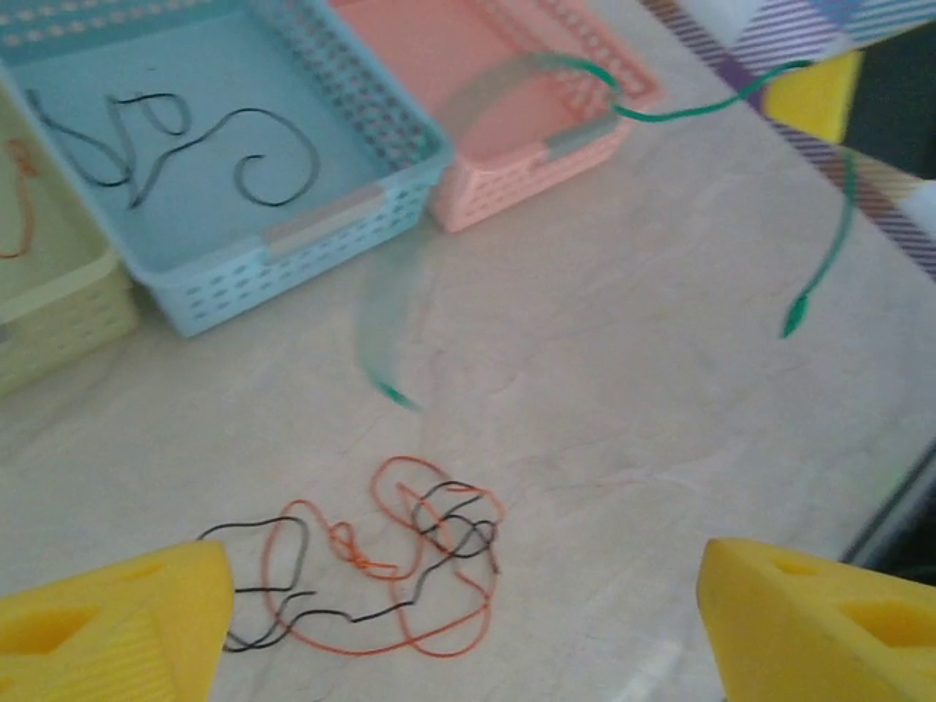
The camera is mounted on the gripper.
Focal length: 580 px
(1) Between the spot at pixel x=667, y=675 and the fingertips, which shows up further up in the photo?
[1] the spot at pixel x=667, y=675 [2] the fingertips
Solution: 2
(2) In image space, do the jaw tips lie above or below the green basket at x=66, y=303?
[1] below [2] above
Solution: 1
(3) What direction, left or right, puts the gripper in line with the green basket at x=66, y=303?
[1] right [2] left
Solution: 2
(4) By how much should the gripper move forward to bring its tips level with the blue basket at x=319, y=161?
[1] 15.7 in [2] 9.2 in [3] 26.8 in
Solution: 1
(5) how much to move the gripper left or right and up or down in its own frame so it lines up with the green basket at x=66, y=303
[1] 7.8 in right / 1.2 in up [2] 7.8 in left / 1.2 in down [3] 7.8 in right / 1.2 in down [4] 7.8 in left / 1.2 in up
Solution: 2
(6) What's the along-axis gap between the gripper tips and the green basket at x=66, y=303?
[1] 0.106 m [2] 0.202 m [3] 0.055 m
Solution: 2
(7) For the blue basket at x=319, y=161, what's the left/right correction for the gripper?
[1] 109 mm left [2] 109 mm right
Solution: 1
